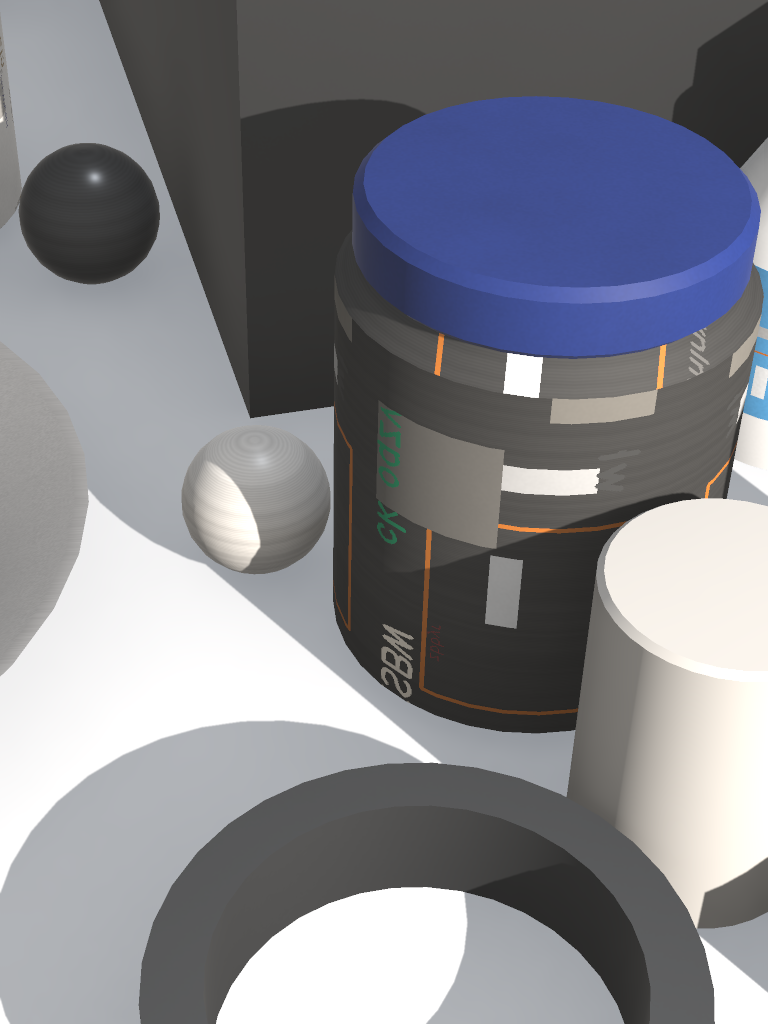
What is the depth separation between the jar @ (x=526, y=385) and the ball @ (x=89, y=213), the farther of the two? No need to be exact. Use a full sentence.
The additional distance from the camera to the ball @ (x=89, y=213), beyond the jar @ (x=526, y=385), is 169 mm.
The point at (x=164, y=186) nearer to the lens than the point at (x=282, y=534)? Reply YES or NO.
NO.
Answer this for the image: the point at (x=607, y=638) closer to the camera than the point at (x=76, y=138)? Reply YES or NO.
YES.
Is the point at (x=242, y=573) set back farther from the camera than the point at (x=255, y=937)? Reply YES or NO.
YES.
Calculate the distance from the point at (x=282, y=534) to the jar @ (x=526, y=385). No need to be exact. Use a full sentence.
The distance of the point at (x=282, y=534) from the jar @ (x=526, y=385) is about 98 mm.
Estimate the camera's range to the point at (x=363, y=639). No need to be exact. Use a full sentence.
The distance between the camera and the point at (x=363, y=639) comes out to 376 mm.
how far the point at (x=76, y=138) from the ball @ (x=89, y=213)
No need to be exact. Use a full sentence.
As the crow flies, the point at (x=76, y=138) to the ball @ (x=89, y=213) is 107 mm.
